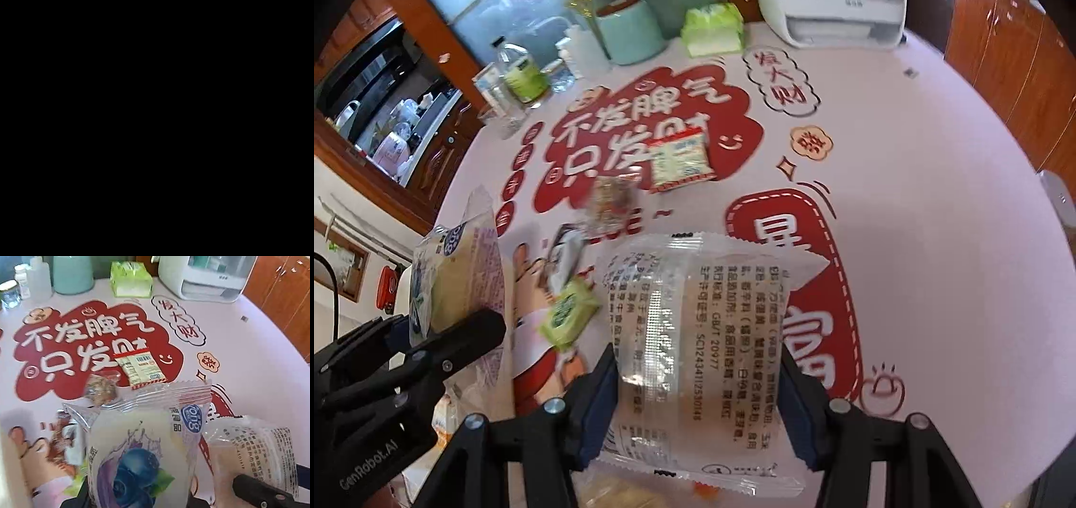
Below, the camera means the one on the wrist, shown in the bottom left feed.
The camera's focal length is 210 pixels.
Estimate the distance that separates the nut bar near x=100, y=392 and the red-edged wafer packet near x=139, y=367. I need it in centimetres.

Approximately 9 centimetres.

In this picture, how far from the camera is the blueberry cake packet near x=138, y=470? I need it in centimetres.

Approximately 8 centimetres.

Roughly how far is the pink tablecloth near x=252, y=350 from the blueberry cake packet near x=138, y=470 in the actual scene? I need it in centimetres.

Approximately 51 centimetres.

